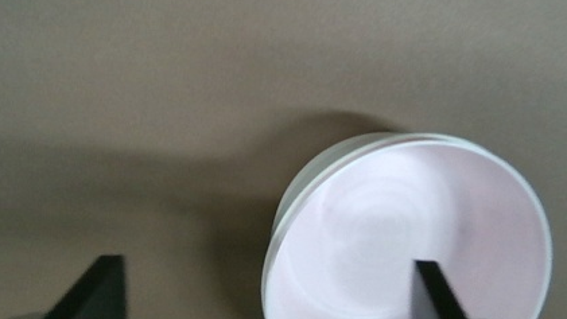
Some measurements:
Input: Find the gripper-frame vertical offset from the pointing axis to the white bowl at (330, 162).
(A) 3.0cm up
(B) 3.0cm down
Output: (A) 3.0cm up
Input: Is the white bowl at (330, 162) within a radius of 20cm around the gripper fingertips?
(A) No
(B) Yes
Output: (B) Yes
